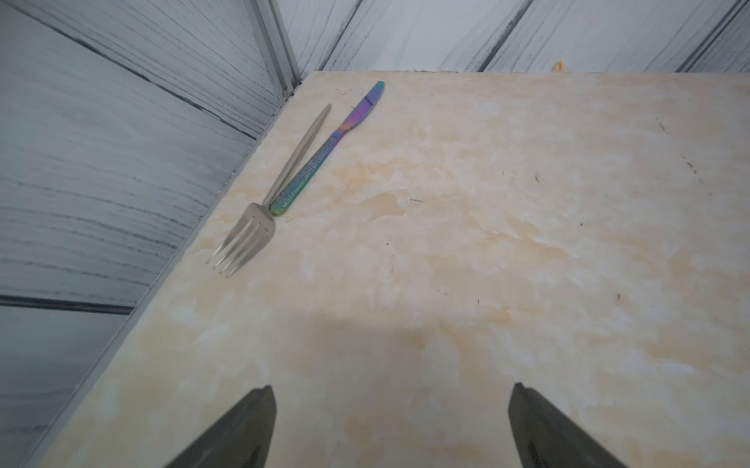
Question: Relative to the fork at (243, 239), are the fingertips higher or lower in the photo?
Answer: Lower.

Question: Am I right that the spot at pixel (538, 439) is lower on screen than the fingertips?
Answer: Yep.

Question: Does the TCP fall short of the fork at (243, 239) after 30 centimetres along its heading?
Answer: Nope.

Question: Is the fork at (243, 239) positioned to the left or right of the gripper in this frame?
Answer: left

